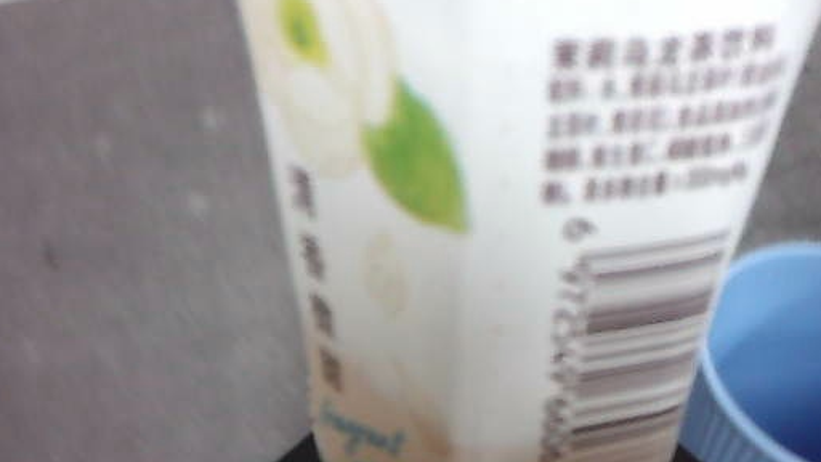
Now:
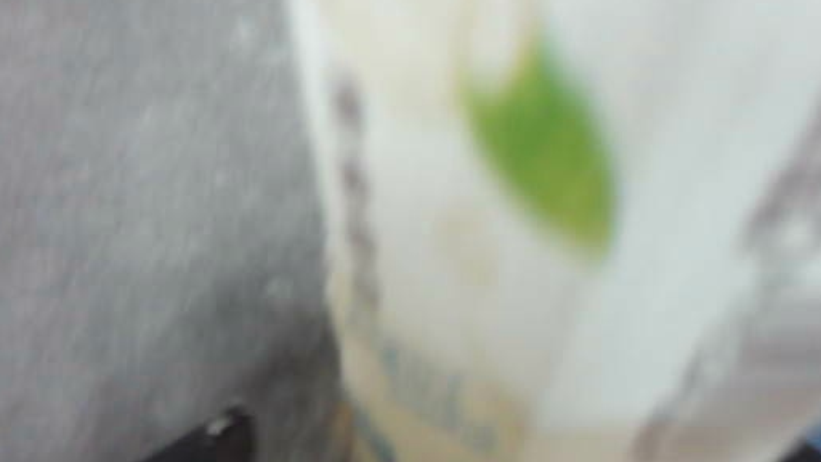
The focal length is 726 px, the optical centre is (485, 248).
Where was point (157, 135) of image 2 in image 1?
[245, 370]
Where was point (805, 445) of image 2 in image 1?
on the gripper
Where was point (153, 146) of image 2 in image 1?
[243, 379]
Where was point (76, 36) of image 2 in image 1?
[179, 303]
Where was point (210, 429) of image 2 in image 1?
on the gripper
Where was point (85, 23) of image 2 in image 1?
[184, 292]
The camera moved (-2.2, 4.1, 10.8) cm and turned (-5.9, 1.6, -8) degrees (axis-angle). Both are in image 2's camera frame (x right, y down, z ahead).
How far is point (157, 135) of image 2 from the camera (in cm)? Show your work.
In image 1: (245, 370)
Lens distortion: small
Without the rotation = (245, 370) rotated by (5.9, -1.6, 8) degrees = (215, 259)
Parallax in y = 259 − 135 = 124 px
Pixels from centre = 259 − 248 = 11 px
Depth = (focal length × move down − pixels from centre × move ahead) ÷ parallax = (726 × 4.1 − 11 × 10.8) ÷ 124 = (2976.6 − 118.8) ÷ 124 = 2857.8 ÷ 124 = 23.0 cm
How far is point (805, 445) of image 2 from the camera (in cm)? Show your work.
In image 1: it moves with the camera, so can't triangulate
Depth ≈ 10.2 cm
